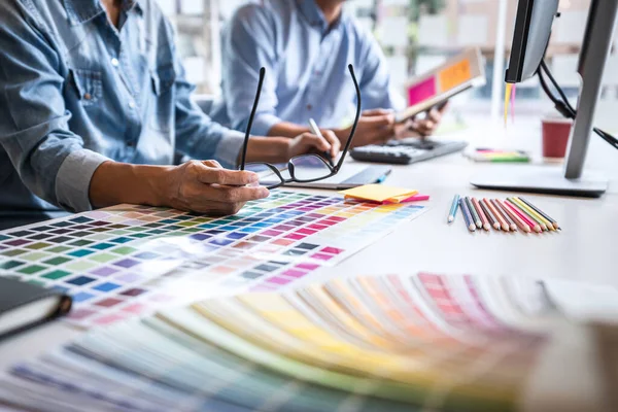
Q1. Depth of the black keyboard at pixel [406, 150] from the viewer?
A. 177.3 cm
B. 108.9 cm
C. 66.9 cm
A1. A. 177.3 cm

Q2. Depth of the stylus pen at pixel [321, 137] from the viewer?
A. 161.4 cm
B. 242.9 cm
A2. A. 161.4 cm

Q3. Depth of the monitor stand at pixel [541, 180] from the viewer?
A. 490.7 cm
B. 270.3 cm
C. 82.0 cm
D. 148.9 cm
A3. D. 148.9 cm

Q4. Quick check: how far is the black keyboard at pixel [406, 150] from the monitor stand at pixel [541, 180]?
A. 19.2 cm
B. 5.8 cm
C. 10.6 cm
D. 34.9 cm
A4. D. 34.9 cm

